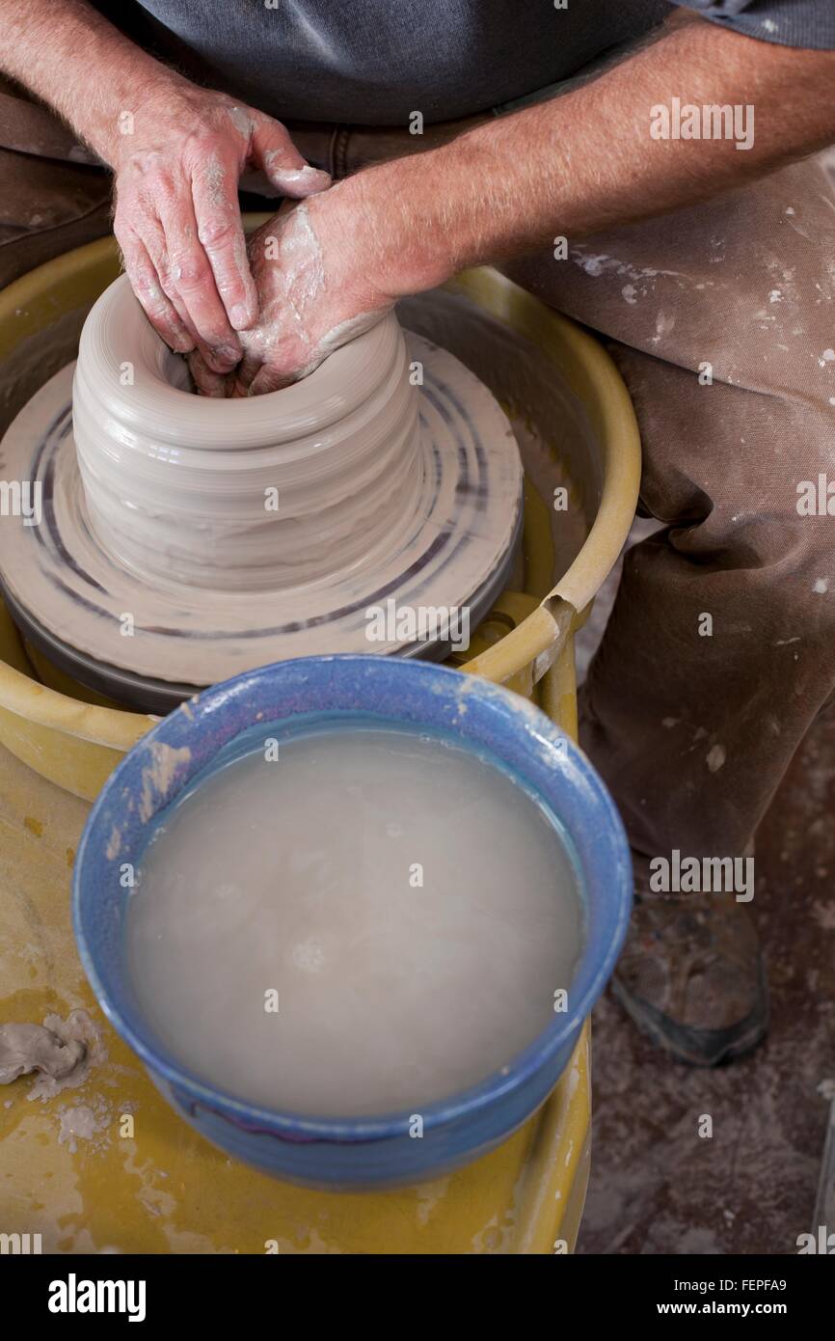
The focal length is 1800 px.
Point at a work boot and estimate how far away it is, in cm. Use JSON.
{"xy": [694, 976], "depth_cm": 161.4}
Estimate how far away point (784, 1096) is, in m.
1.570
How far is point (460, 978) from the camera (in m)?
1.075
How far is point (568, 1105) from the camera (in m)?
1.162
